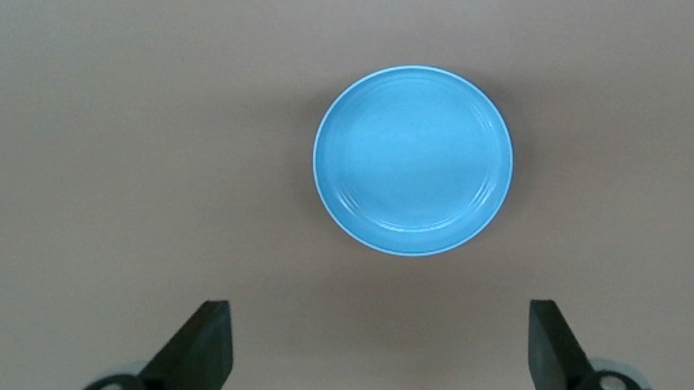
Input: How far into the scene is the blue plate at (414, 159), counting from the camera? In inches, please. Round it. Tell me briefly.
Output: Around 20 inches.
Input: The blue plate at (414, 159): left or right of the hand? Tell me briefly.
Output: Looks like right.
